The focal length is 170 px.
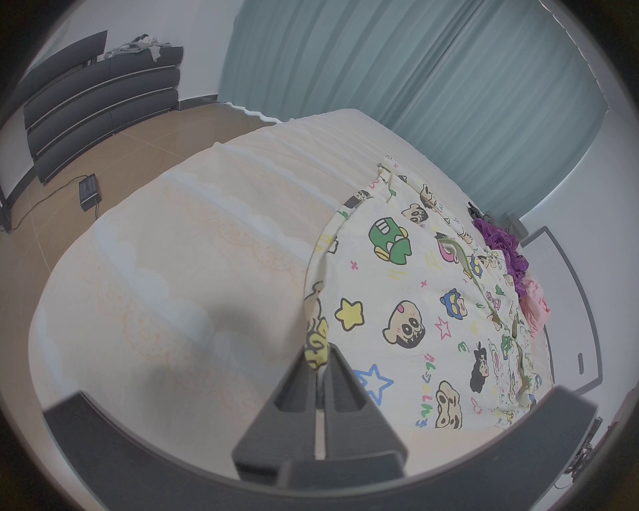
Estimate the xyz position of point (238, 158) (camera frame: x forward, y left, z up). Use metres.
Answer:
(0.155, 0.083, 0.100)

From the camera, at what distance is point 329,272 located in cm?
11.1

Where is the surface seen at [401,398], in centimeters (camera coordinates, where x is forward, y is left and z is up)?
(8.3, -5.2, -9.0)

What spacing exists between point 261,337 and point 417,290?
0.135m

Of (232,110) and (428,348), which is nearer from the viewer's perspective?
(428,348)

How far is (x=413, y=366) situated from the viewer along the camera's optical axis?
9.8 cm

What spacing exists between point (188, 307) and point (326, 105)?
1647mm

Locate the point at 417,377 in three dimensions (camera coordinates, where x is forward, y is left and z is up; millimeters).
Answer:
(96, -70, -86)

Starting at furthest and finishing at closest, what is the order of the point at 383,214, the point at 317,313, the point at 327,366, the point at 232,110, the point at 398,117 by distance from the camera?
the point at 232,110
the point at 398,117
the point at 383,214
the point at 317,313
the point at 327,366

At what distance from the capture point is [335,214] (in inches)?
6.33

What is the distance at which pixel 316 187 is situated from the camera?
0.177m

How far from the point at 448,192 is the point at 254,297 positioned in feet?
2.504

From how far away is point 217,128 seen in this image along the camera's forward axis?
0.946 m

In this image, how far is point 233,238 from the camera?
0.105 metres

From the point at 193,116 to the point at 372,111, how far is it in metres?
1.420

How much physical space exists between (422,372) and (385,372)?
0.038 metres

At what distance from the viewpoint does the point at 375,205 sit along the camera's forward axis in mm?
161

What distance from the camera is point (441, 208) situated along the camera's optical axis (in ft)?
0.900

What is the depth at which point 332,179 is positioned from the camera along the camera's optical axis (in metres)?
0.201

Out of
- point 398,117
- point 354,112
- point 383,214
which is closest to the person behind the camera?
point 383,214

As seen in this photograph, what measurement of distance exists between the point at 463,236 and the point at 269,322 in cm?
36.7

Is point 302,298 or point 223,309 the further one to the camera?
point 302,298
